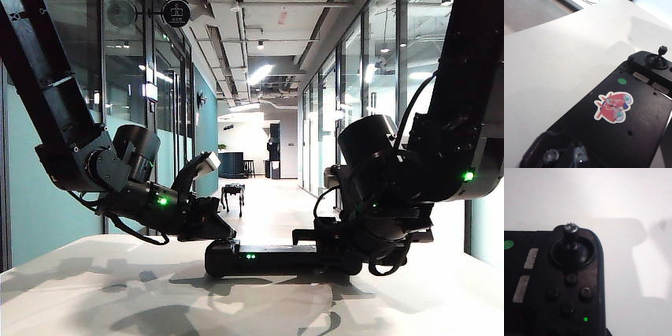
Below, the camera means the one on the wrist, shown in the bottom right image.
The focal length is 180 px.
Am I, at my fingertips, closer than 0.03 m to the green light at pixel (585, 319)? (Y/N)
Y.
